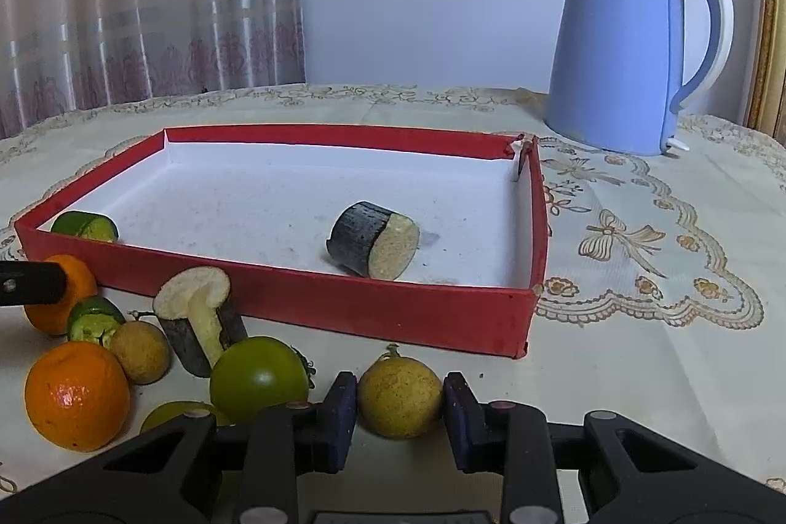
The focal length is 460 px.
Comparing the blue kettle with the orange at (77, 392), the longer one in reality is the blue kettle.
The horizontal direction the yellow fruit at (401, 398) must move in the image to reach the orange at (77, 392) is left.
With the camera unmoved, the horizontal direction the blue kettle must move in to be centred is left.
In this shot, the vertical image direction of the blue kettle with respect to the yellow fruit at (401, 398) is up.
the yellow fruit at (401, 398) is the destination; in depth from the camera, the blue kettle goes closer
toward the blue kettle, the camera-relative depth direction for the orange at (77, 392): farther
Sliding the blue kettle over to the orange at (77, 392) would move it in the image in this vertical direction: down.
